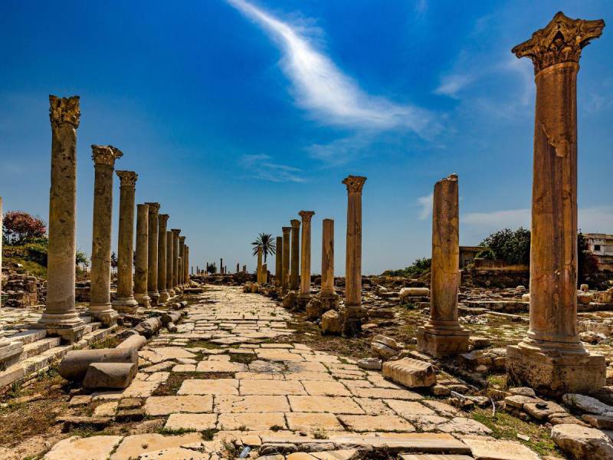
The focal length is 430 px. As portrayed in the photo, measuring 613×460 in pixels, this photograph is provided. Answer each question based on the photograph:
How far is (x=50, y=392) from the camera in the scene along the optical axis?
5.98 metres

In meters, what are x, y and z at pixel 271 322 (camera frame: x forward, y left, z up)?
(14.94, 1.22, -3.23)

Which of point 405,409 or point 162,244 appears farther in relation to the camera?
point 162,244

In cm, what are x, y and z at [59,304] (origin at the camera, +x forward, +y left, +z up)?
(914, 530, -160)

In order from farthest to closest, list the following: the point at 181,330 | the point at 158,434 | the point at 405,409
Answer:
the point at 181,330, the point at 405,409, the point at 158,434

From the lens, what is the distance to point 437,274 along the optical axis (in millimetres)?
9477

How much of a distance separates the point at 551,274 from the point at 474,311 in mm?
12911

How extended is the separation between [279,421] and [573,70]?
6.74m

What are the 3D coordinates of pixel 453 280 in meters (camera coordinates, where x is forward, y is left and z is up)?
(9.35, -3.22, -1.10)

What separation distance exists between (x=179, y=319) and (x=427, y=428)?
36.8ft

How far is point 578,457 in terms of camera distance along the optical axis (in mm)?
4176

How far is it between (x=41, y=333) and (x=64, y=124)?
4.52 m

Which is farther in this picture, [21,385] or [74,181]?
[74,181]

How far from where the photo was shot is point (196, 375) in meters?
7.21

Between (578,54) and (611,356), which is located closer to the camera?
(578,54)

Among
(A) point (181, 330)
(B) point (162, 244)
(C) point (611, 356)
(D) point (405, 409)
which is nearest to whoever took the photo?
(D) point (405, 409)

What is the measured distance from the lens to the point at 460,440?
459cm

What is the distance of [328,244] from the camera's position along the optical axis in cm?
1808

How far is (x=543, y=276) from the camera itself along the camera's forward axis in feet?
21.7

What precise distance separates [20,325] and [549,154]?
1173 cm

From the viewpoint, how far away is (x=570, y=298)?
6.44 m

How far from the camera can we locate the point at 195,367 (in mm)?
7734

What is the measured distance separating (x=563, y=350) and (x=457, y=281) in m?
3.31
